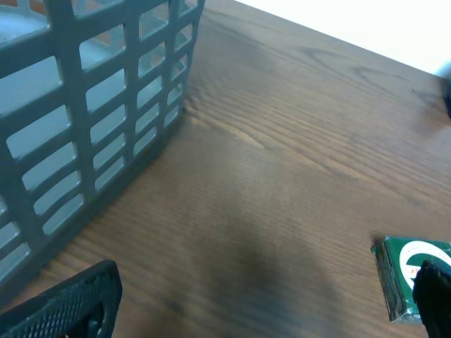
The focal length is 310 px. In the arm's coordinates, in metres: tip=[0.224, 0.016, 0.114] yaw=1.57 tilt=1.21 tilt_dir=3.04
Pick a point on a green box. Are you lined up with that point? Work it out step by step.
Green box: at (400, 253)
Spot straight below the gripper: below the picture
Error right in the picture ≈ 0.140 m
Error up in the picture ≈ 0.077 m
Picture right, in the arm's axes = (cos(yaw), sin(yaw)) = (cos(1.57), sin(1.57)) = (0.001, 1.000)
Picture up, in the arm's axes = (-sin(yaw), cos(yaw)) = (-1.000, 0.001)
Move = error right · picture right + error up · picture up = 0.140 · (0.001, 1.000) + 0.077 · (-1.000, 0.001) = (-0.077, 0.140) m
Goal = tip + move = (0.224, 0.016) + (-0.077, 0.140) = (0.147, 0.156) m
Length of the move = √((-0.077)² + 0.140²) = 0.160 m
Lined up (within 0.02 m)? 0.160 ≥ 0.02, so no
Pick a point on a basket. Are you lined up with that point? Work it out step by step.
Basket: at (77, 64)
Spot straight below the gripper: below the picture
Error right in the picture ≈ -0.080 m
Error up in the picture ≈ 0.071 m
Picture right, in the arm's axes = (cos(yaw), sin(yaw)) = (cos(1.57), sin(1.57)) = (0.001, 1.000)
Picture up, in the arm's axes = (-sin(yaw), cos(yaw)) = (-1.000, 0.001)
Move = error right · picture right + error up · picture up = -0.080 · (0.001, 1.000) + 0.071 · (-1.000, 0.001) = (-0.071, -0.080) m
Goal = tip + move = (0.224, 0.016) + (-0.071, -0.080) = (0.153, -0.064) m
Length of the move = √((-0.071)² + (-0.080)²) = 0.107 m
Lined up (within 0.02 m)? 0.107 ≥ 0.02, so no
